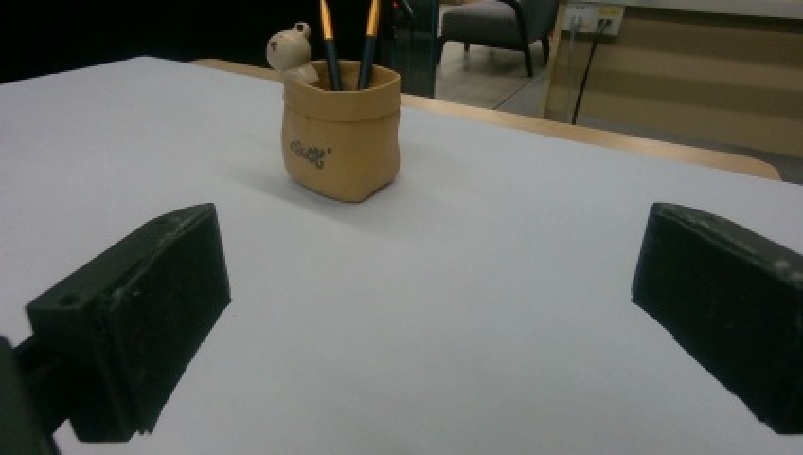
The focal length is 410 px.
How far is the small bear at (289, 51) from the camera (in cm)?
24.4
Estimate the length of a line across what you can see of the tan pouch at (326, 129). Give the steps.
Physical size ≈ 7.7 cm
Edge pixels: (282, 128), (396, 132)
Size in the image = √((396 - 282)² + (132 - 128)²) = 114 px
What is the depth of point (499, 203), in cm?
28.6
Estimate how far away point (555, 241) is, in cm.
24.8
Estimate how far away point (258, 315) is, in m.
0.198
